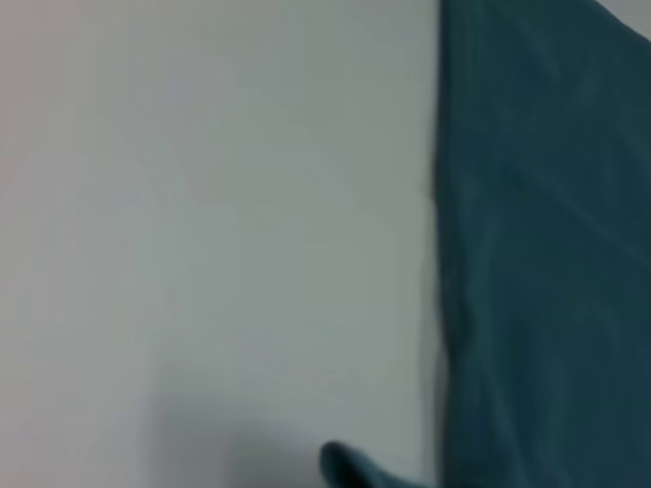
Find the depth of the tabletop seen at (262,380). Round it.
The tabletop seen at (262,380) sits 0.25 metres from the camera.
Find the depth of point (288,273). Round it.
Point (288,273) sits 0.28 metres from the camera.
Find the depth of point (619,65). Round it.
Point (619,65) sits 0.56 metres from the camera.
